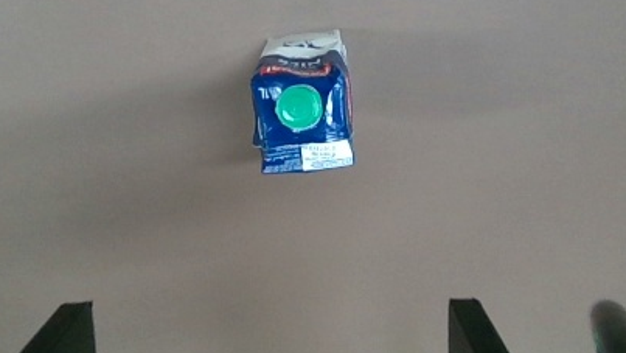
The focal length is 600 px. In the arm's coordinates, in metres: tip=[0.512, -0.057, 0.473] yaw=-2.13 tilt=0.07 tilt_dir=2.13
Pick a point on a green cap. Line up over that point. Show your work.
Green cap: pixel (299, 104)
Spot straight below the gripper: (303, 108)
Gap right in the picture ~ -0.003 m
Gap up in the picture ~ 0.003 m
Picture right, in the arm's axes = (cos(yaw), sin(yaw)) = (cos(-2.13), sin(-2.13)) = (-0.531, -0.848)
Picture up, in the arm's axes = (-sin(yaw), cos(yaw)) = (0.848, -0.531)
Move = gap right * picture right + gap up * picture up = -0.003 * (-0.531, -0.848) + 0.003 * (0.848, -0.531) = (0.004, 0.001) m
New position = tip + move = (0.512, -0.057) + (0.004, 0.001) = (0.516, -0.056) m
Length of the move = sqrt(0.004**2 + 0.001**2) = 0.004 m
Already lined up (within 0.02 m)? 0.004 < 0.02, so yes
